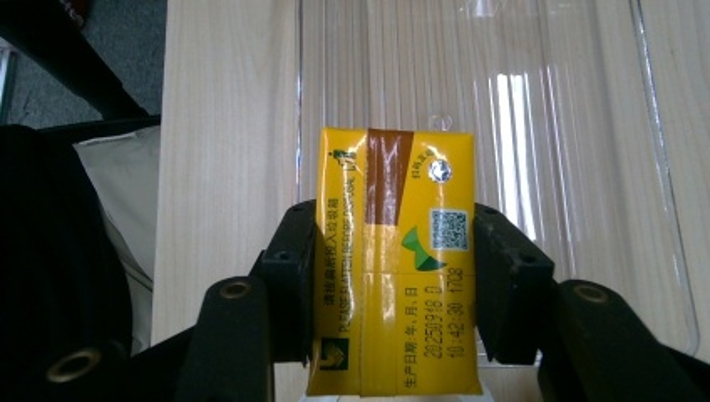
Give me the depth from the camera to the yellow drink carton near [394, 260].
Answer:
Estimated at 7.3 centimetres.
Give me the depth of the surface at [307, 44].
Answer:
Estimated at 25.3 centimetres.
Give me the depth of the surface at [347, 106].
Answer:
Estimated at 24.3 centimetres.
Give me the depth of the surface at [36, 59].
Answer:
Estimated at 37.9 centimetres.
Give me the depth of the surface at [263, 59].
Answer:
Estimated at 25.2 centimetres.
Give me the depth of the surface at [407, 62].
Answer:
Estimated at 24.6 centimetres.
